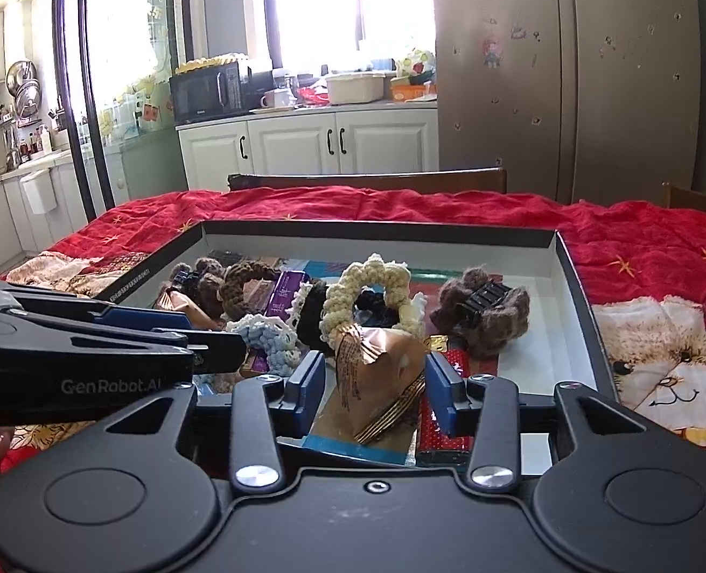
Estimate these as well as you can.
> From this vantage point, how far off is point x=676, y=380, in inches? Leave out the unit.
6.8
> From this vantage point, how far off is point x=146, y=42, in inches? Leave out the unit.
66.2
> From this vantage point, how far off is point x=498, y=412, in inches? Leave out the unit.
3.1
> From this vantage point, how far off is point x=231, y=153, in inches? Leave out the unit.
72.5
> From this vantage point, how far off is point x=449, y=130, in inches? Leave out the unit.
46.3
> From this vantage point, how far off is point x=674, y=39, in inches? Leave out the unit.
30.0
